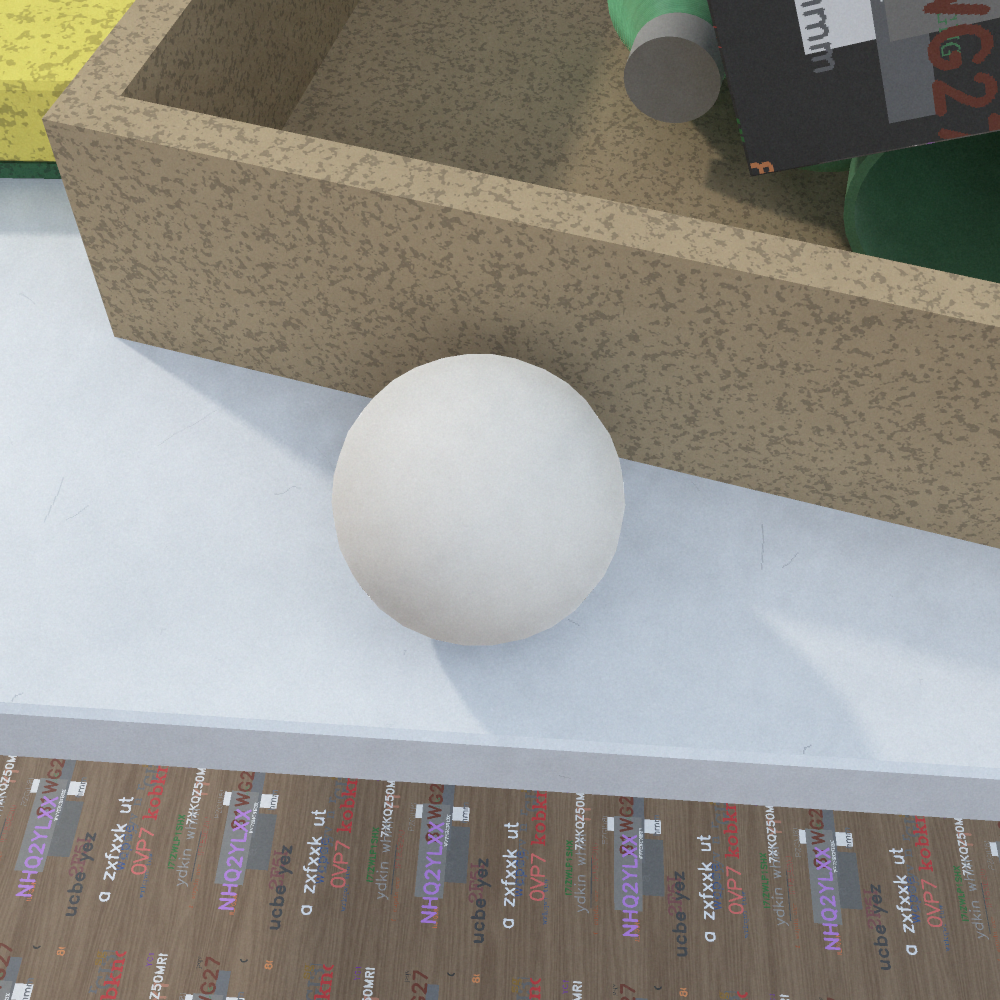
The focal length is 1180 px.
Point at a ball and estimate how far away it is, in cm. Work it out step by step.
Location: (478, 499)
Edge pixels: (450, 357), (506, 641)
Size in pixels = √((506 - 450)² + (641 - 357)²) = 289 px
True size ≈ 6.3 cm
Distance from the camera = focal length × true size / size in pixels = 1180 × 6.3 / 289 = 25.7 cm
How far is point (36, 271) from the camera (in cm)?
35.3
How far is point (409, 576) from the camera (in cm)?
24.5
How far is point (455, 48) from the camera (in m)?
0.419
